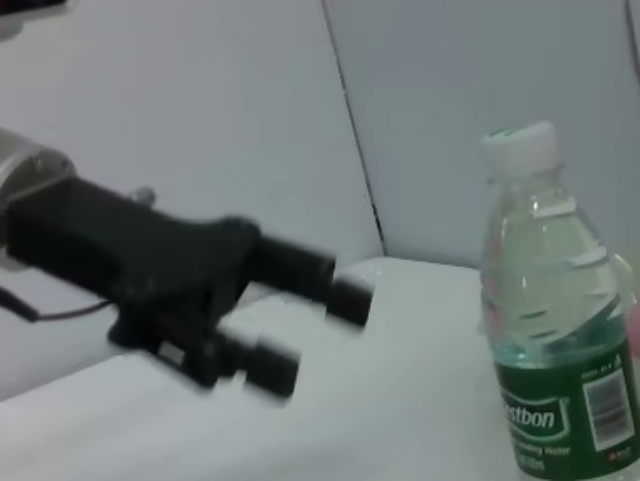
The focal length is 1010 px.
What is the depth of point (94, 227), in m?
0.426
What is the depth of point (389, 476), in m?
0.556
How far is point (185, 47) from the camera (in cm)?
93.2
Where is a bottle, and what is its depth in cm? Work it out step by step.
Pixel: (562, 377)
Edge pixels: (489, 345), (625, 313)
Size in pixels = √((625 − 489)² + (345 − 313)²) = 140 px
True size ≈ 6.0 cm
Distance from the camera = focal length × true size / size in pixels = 1010 × 6.0 / 140 = 43.3 cm
